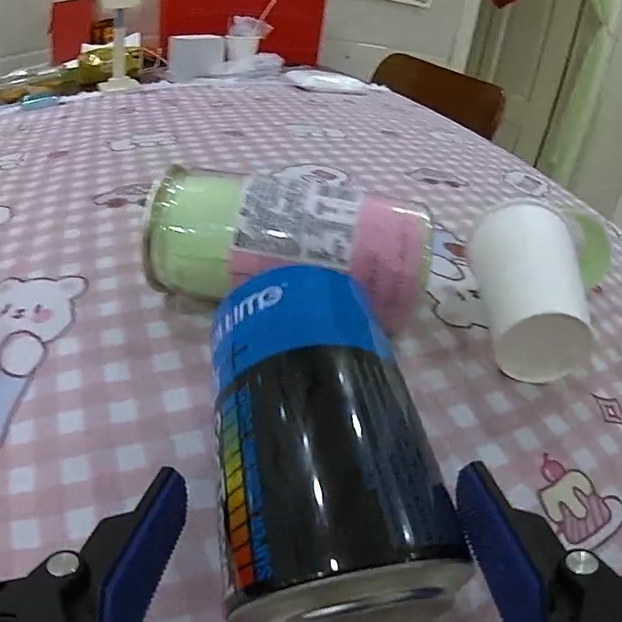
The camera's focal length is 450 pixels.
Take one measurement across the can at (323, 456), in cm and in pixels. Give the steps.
Actual size ≈ 5.6 cm
Endpoints: (219, 462), (431, 451)
Apparent size = √((431 - 219)² + (462 - 451)²) = 212 px
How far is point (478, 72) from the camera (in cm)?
194.1
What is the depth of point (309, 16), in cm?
91.0
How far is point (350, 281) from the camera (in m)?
0.158
